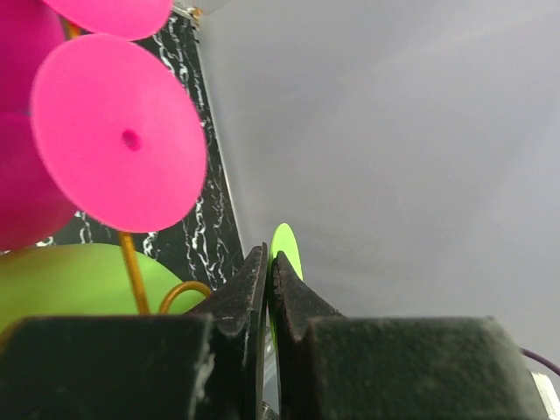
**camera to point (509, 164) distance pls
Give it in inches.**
About 20.7 inches

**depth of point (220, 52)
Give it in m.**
About 0.765 meters

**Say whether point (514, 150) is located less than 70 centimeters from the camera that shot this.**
Yep

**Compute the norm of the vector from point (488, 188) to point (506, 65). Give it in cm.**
About 18.8 centimeters

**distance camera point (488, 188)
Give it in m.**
About 0.546 meters

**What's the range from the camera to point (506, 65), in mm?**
About 512 millimeters

